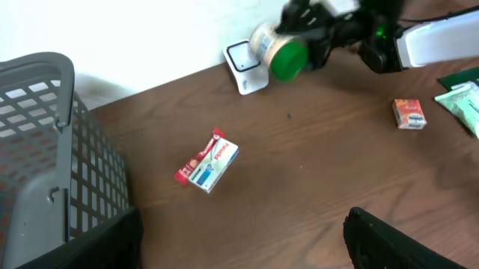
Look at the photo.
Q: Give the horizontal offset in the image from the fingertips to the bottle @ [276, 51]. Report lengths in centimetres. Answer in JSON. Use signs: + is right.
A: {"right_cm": 5.5}
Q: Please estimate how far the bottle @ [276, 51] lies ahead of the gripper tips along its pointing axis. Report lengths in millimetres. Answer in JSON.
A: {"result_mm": 328}
